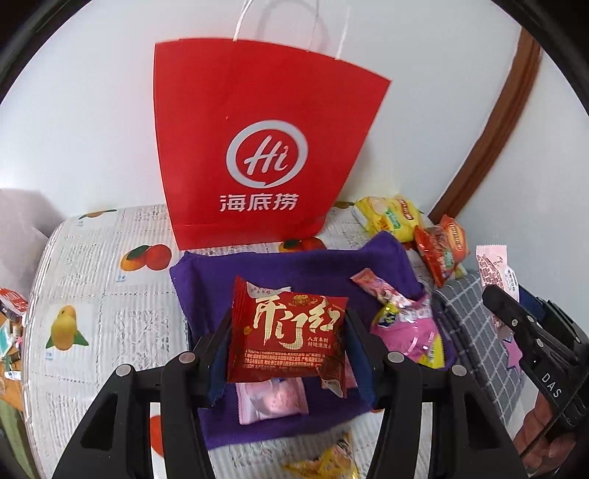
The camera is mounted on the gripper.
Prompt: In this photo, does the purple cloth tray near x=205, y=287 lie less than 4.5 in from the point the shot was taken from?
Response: nope

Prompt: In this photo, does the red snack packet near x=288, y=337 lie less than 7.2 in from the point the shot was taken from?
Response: yep

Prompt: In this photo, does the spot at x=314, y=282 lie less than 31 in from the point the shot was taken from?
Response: yep

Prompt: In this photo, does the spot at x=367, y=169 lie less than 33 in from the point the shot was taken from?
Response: yep

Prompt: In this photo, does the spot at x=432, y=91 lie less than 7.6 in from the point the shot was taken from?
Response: nope

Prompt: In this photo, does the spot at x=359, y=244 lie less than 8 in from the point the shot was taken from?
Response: nope

